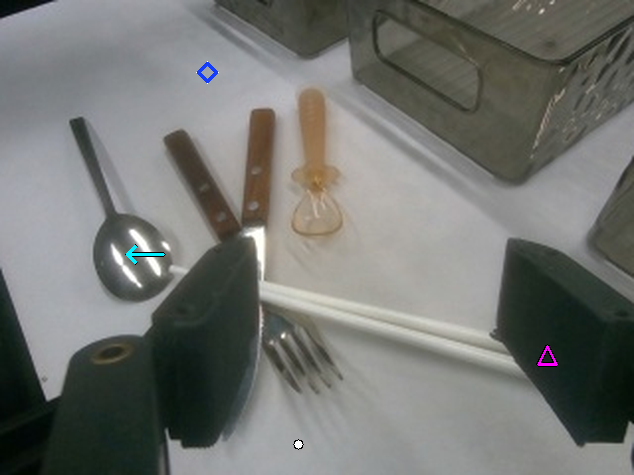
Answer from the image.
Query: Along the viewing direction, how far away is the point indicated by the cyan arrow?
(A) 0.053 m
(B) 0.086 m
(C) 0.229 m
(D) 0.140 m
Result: C
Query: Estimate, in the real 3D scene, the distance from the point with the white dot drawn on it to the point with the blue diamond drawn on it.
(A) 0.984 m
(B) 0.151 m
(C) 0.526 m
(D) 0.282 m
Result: D
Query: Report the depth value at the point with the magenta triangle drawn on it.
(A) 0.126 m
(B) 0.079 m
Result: B
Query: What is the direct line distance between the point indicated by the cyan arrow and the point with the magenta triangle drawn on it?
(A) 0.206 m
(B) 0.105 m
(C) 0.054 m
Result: A
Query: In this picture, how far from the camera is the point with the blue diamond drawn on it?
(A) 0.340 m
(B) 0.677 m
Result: A
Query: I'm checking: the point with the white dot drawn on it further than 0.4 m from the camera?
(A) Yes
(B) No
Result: B
